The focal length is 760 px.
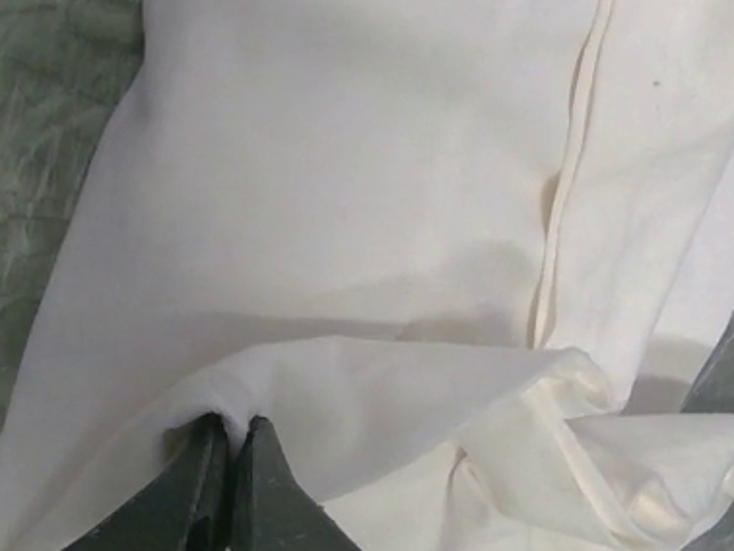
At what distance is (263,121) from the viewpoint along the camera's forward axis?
16.8 centimetres

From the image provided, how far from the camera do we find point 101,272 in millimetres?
160

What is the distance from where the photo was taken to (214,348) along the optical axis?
0.178 metres

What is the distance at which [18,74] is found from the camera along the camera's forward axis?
0.462ft

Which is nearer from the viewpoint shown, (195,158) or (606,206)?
(195,158)

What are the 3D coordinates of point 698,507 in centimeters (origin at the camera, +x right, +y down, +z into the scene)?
(10.4, 7.3, 24.7)

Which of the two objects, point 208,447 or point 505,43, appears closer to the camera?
point 208,447

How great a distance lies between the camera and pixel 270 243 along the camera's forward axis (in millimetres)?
178

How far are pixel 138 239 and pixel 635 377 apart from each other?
17.8 cm

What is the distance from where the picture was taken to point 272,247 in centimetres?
17.9

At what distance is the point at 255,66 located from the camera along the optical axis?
0.163m

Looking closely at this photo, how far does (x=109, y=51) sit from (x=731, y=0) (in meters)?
0.174

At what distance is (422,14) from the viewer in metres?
0.181

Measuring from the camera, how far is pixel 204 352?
176 millimetres

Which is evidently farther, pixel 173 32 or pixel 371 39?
pixel 371 39

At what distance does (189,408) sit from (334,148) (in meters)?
0.070

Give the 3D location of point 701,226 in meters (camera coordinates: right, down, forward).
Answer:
(0.113, -0.016, 0.277)

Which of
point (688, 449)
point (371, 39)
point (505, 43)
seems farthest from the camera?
point (688, 449)

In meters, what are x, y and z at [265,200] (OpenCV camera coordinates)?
(-0.024, -0.017, 0.174)

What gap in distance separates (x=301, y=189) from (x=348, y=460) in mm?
67

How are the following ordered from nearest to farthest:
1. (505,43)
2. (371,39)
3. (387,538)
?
(371,39)
(505,43)
(387,538)

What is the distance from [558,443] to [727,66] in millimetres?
118

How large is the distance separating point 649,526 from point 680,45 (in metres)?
0.139
